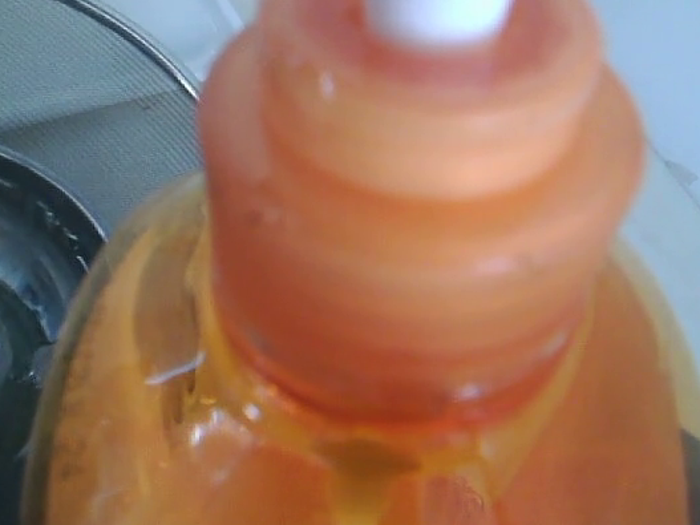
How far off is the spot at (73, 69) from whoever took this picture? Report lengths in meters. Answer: Somewhere near 0.25 m.
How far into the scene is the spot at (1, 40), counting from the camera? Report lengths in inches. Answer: The depth is 10 in.
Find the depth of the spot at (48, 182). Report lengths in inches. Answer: The camera is 8 in from the spot at (48, 182).
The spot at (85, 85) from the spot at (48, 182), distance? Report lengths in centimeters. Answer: The distance is about 6 cm.
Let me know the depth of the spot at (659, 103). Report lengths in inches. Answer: It's about 16 in away.
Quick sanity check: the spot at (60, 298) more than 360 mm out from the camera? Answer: No
